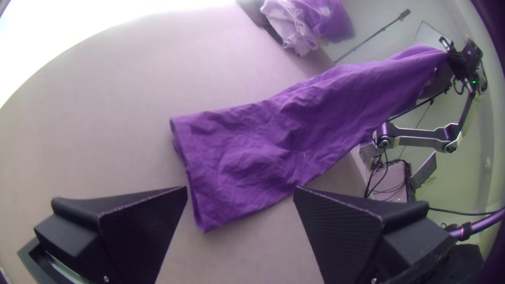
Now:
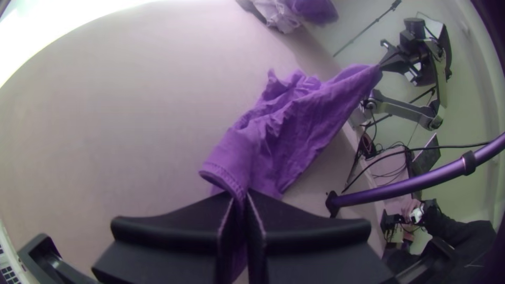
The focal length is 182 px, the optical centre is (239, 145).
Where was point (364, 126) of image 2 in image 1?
[374, 157]
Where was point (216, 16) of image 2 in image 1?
[227, 37]
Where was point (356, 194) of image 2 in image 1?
hidden
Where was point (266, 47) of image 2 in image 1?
[286, 81]
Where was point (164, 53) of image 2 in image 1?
[170, 110]
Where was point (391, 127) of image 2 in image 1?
hidden
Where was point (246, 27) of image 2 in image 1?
[262, 51]
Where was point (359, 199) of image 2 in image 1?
hidden
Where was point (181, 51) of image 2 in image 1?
[192, 103]
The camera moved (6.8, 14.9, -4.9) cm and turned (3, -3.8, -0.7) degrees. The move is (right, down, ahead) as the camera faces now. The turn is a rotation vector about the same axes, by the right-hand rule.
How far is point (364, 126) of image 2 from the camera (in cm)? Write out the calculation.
In image 1: (374, 157)
Lens distortion: too large to triangulate
Depth by eye ≈ 57.0 cm
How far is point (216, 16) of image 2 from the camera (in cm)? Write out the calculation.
In image 1: (227, 37)
Lens distortion: too large to triangulate
Depth by eye ≈ 43.7 cm
